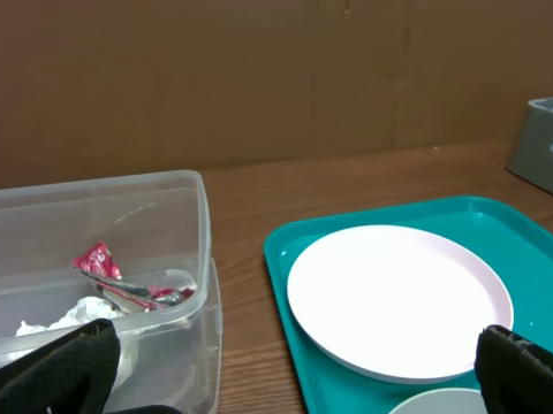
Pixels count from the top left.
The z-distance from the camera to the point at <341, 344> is 11.4 inches.
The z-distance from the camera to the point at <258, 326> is 12.6 inches.
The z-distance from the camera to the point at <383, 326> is 11.9 inches.
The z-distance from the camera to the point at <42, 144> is 21.9 inches.
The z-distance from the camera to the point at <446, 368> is 10.4 inches.
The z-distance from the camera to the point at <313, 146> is 24.6 inches.
